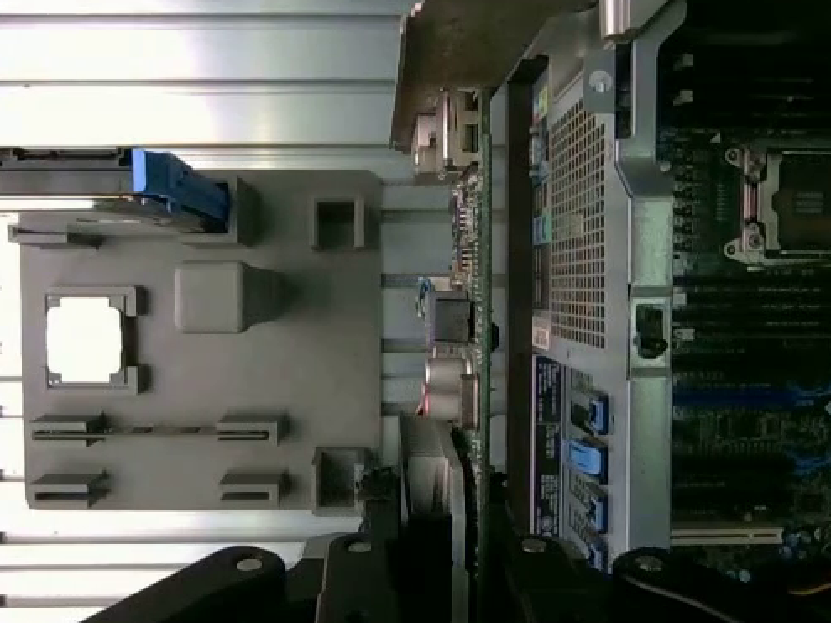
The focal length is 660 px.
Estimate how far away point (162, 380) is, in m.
0.403
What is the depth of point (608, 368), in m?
0.265
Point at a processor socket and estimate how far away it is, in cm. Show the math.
Pixel: (810, 190)
Endpoints: (806, 263), (808, 137)
Size in the image = sqrt((808 - 806)^2 + (263 - 137)^2) = 126 px
Physical size ≈ 7.5 cm
Depth = focal length * physical size / size in the image = 660 * 7.5 / 126 = 39.3 cm
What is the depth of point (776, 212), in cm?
39.1
